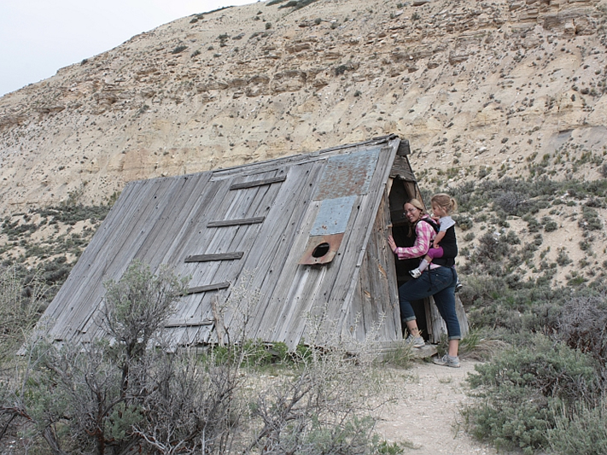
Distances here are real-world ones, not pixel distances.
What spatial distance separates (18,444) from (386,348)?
361 centimetres

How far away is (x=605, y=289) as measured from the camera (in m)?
9.47

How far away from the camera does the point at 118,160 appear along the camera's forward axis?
96.3 feet

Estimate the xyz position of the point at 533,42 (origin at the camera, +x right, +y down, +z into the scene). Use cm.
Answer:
(1008, -813, 2337)

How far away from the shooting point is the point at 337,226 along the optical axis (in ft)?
20.4

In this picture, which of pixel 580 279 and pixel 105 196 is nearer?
pixel 580 279

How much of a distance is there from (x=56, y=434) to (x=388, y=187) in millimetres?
4465

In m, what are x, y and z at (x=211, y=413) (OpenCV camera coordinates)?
(-0.53, 1.08, 3.08)

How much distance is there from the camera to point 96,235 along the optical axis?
905cm

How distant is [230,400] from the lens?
10.3 ft

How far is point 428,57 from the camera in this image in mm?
25761

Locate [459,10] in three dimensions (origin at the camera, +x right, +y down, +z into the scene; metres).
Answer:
(7.79, -10.81, 26.54)

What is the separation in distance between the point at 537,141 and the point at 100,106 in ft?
85.2

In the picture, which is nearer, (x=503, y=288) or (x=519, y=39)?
(x=503, y=288)

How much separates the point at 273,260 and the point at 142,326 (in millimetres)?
3190

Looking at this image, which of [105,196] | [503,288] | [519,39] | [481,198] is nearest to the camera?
[503,288]

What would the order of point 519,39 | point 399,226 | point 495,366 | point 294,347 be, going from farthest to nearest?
point 519,39 > point 399,226 > point 294,347 > point 495,366

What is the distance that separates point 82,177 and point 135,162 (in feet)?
10.8

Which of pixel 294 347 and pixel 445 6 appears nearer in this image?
pixel 294 347

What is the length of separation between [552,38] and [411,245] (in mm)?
19774

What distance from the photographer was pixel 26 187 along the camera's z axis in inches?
1206

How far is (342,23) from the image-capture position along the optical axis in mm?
31405

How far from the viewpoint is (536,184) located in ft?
55.9
